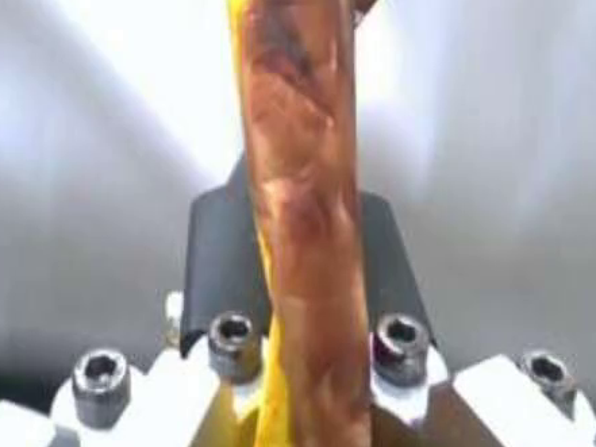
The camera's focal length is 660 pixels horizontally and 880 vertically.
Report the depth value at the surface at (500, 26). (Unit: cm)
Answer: 17 centimetres.
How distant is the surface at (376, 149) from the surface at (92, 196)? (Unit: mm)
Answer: 90 millimetres.
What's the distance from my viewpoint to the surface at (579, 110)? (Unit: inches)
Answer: 7 inches.
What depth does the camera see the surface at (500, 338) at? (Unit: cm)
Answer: 21 centimetres.
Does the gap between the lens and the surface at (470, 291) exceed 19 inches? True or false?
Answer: False.
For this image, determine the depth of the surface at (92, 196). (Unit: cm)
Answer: 21 centimetres.
